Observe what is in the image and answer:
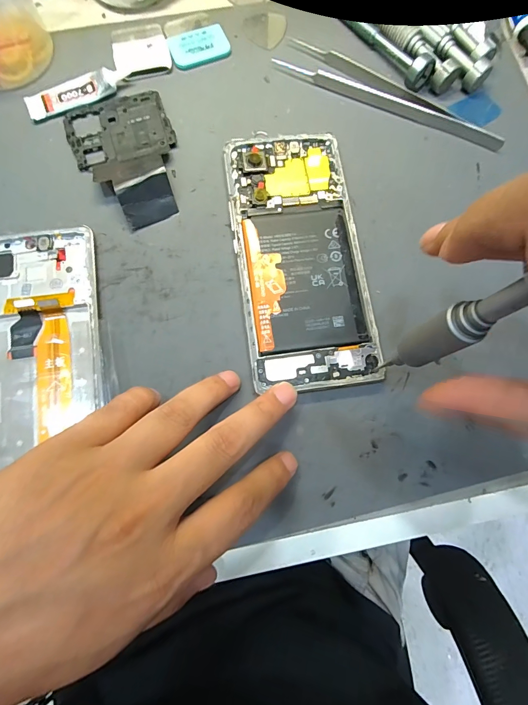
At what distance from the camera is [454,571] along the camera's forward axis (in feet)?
1.20

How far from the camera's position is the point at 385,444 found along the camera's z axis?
18.3cm

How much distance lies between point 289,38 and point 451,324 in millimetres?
248

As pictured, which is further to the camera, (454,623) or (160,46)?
(454,623)

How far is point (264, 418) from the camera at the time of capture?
0.16 metres

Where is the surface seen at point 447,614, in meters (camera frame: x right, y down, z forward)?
(0.190, 0.271, 0.353)

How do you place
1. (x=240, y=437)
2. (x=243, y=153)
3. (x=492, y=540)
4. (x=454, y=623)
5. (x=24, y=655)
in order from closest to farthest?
(x=24, y=655)
(x=240, y=437)
(x=243, y=153)
(x=454, y=623)
(x=492, y=540)

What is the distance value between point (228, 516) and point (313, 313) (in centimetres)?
11.1

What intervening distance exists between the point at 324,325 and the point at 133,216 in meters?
0.13

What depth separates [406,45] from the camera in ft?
0.76

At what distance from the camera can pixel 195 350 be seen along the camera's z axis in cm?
19.1

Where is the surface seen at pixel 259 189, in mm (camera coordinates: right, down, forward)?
(-3, -97, 203)

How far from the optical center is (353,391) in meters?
0.19

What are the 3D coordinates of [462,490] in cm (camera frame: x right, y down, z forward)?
(10.6, 7.3, 18.1)

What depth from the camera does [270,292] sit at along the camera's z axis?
19.1cm

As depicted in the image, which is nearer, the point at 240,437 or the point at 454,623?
the point at 240,437

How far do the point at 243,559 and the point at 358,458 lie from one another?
0.288ft

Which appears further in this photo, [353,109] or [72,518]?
[353,109]

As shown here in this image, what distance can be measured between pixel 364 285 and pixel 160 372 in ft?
0.41

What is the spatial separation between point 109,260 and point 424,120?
22.4 cm

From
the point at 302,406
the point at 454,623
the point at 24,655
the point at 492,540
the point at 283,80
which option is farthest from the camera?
the point at 492,540

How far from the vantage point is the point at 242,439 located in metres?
0.15

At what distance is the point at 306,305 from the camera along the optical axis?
0.627 ft
